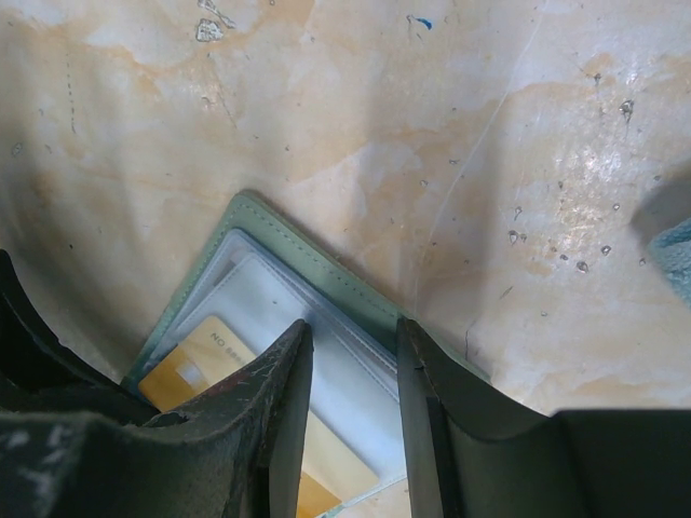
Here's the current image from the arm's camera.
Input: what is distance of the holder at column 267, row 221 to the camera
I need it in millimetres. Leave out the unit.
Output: 149
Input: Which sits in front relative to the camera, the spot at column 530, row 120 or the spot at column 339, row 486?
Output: spot at column 530, row 120
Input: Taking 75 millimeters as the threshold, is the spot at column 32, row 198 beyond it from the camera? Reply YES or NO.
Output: YES.
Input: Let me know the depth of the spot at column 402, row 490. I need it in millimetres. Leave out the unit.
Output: 186
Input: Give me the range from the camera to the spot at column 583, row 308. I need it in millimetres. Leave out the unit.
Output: 133
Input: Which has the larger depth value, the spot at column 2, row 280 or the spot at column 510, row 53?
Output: spot at column 2, row 280
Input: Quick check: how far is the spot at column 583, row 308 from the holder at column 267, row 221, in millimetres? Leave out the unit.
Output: 99
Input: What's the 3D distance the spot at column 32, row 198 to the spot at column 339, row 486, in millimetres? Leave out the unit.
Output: 156
